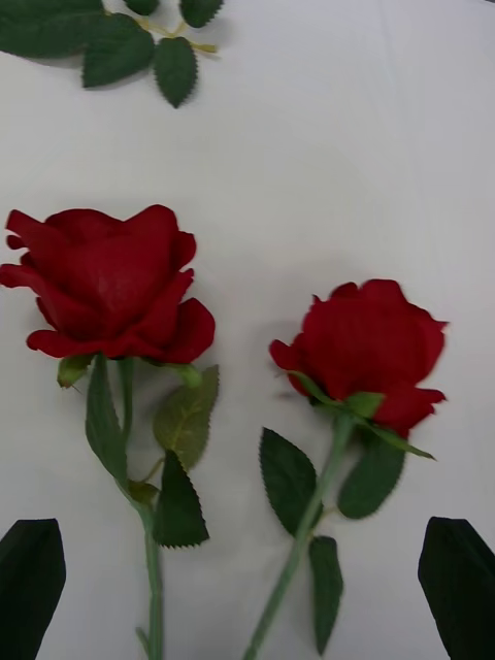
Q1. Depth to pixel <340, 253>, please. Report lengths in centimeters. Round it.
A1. 27 cm

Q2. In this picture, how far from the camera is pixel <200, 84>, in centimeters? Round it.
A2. 26 cm

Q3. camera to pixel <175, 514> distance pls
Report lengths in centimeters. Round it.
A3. 17 cm

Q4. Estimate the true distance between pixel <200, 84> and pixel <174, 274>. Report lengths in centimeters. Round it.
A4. 16 cm

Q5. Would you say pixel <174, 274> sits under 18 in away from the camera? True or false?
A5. true

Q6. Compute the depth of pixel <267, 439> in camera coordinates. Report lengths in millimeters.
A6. 226 mm

